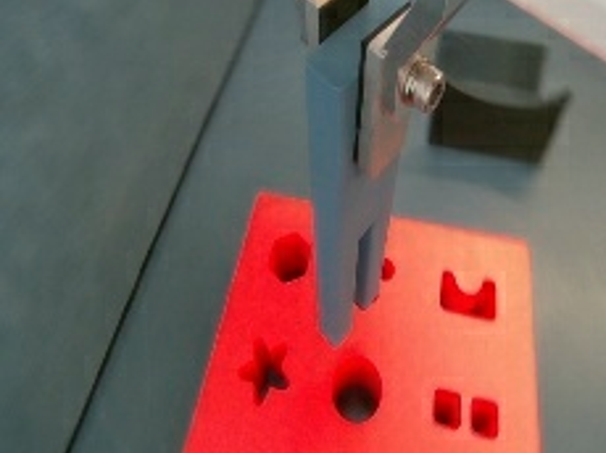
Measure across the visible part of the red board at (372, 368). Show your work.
Physical size ≈ 23.2 cm
Edge pixels: (209, 368), (536, 368)
Apparent size = 536 − 209 = 327 px
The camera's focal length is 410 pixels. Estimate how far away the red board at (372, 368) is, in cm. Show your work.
Distance from the camera = focal length × physical size / apparent size = 410 × 23.2 / 327 = 29.1 cm
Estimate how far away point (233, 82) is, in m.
0.497
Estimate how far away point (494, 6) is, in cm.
54.2
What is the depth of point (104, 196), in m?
0.360
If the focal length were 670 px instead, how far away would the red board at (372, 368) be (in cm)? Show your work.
Distance from the camera = focal length × physical size / apparent size = 670 × 23.2 / 327 = 47.5 cm
